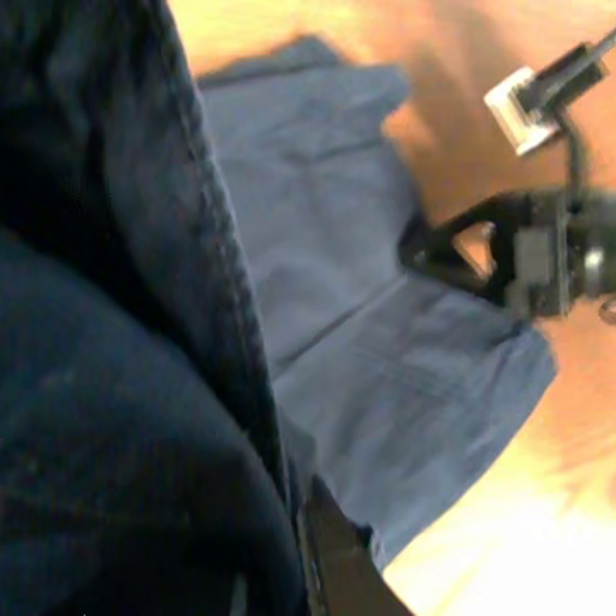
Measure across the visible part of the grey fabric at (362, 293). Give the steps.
True size: about 27.9 cm
Endpoints: (239, 63), (466, 487)
Size in pixels = sqrt((466 - 239)^2 + (487 - 63)^2) = 481 px
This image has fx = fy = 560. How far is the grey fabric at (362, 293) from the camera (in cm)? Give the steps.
Depth = focal length * true size / size in pixels = 560 * 27.9 / 481 = 32.5 cm
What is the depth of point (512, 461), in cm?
39.1
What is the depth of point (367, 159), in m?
0.36
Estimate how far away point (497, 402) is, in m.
0.35
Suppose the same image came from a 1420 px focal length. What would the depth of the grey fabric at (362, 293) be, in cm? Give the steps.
Depth = focal length * true size / size in pixels = 1420 * 27.9 / 481 = 82.4 cm
